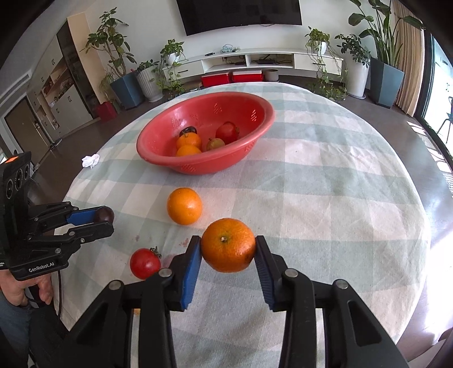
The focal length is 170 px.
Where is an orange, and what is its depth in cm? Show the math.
Location: (228, 245)
Endpoints: (200, 245), (255, 245)
Size in the image = 255 - 200 = 55 px
Physical size ~ 3.6 cm
Distance = focal length * physical size / size in the image = 170 * 3.6 / 55 = 11.1 cm
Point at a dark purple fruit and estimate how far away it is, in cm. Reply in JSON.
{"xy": [189, 129], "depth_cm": 26.7}
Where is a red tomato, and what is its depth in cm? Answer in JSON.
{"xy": [145, 263], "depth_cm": 14.1}
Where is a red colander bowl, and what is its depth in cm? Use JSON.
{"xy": [252, 114], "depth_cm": 25.0}
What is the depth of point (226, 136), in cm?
24.1
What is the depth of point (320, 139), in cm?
23.7
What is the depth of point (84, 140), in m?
1.948
